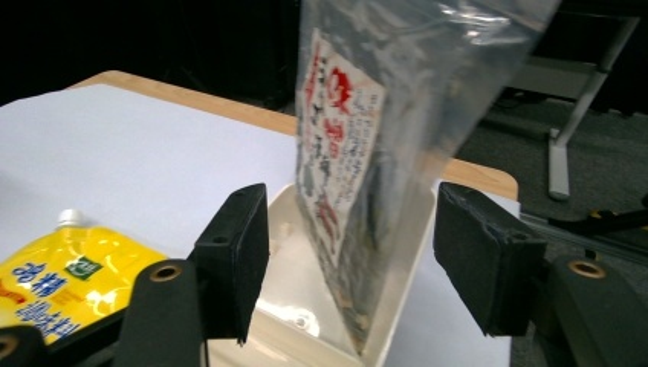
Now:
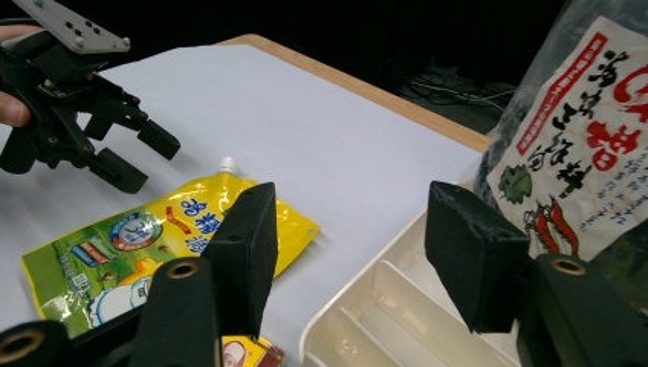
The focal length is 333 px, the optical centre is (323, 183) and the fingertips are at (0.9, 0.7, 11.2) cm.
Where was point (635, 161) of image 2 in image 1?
[344, 147]
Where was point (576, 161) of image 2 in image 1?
[325, 153]
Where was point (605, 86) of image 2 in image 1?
[324, 86]
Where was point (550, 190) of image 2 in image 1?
[319, 181]
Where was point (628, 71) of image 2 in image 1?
[329, 73]
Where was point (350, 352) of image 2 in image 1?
out of view
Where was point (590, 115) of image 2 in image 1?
[323, 112]
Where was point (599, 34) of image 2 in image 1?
[316, 43]
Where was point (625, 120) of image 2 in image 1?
[335, 113]
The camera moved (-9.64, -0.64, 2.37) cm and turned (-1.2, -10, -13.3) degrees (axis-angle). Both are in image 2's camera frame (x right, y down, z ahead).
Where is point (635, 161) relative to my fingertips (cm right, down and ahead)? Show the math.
Match in image 1: (344, 147)
Lens distortion: small
With the camera's turn undone = (344, 147) rotated by (1.2, 10, 13.3) degrees = (412, 152)
Disparity in x = 412 - 635 = -223 px
Pixels from centre = 412 - 323 = 89 px
Depth = (focal length × move right - pixels from centre × move ahead) / disparity = (333 × (-9.64) - 89 × 2.37) / (-223) = (-3210.12 - 210.93) / (-223) = -3421.05 / (-223) = 15.3 cm
Right of the camera = (x - centre x) × depth / focal length = (635 - 323) × 15.3 / 333 = 14.3 cm
Down from the camera = (y - centre y) × depth / focal length = (161 - 183) × 15.3 / 333 = -1.0 cm
Offset = (right, down, depth) - fingertips = (14.3, -1.0, 15.3) - (0.9, 0.7, 11.2) = (13.4, -1.7, 4.1) cm
If I closed now, would that point be between the fingertips? no
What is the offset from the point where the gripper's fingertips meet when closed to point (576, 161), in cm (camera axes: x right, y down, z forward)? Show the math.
Match in image 1: (325, 153)
Lens distortion: small
With the camera's turn undone = (325, 153) rotated by (1.2, 10, 13.3) degrees = (391, 154)
Disparity in x = 391 - 576 = -185 px
Pixels from centre = 391 - 323 = 68 px
Depth = (focal length × move right - pixels from centre × move ahead) / disparity = (333 × (-9.64) - 68 × 2.37) / (-185) = (-3210.12 - 161.16) / (-185) = -3371.28 / (-185) = 18.2 cm
Right of the camera ≈ 14.0 cm
Down from the camera ≈ -1.2 cm
Offset = (right, down, depth) - fingertips = (14.0, -1.2, 18.2) - (0.9, 0.7, 11.2) = (13.1, -1.9, 7.0) cm
If I closed now, would that point be between the fingertips? no
